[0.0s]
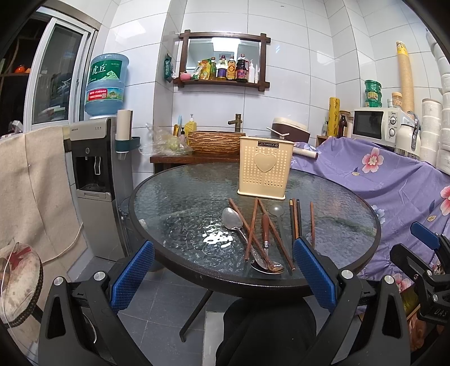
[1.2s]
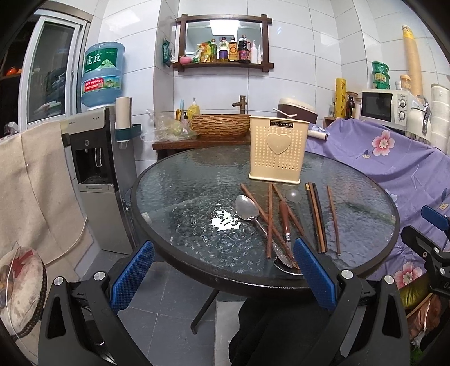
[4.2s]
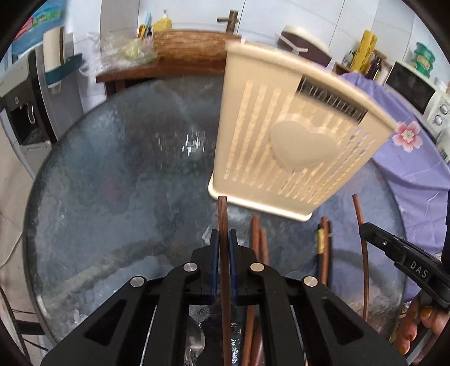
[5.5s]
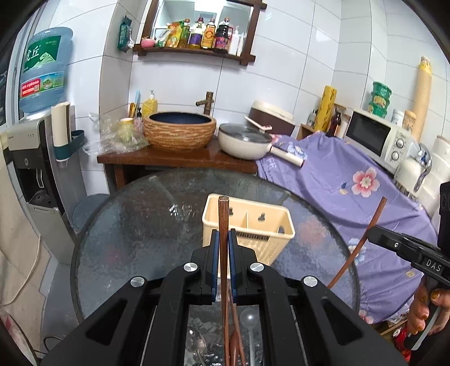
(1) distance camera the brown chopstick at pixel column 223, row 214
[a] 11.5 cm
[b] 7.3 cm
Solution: [a]
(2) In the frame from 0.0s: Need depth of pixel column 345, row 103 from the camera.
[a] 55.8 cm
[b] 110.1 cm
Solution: [b]
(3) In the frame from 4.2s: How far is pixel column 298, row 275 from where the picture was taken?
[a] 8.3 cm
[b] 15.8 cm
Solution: [b]
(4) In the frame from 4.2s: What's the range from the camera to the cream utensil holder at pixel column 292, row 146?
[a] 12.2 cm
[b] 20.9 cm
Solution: [a]
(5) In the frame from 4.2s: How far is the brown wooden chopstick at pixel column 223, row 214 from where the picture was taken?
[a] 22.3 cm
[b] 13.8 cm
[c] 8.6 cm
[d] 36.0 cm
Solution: [b]
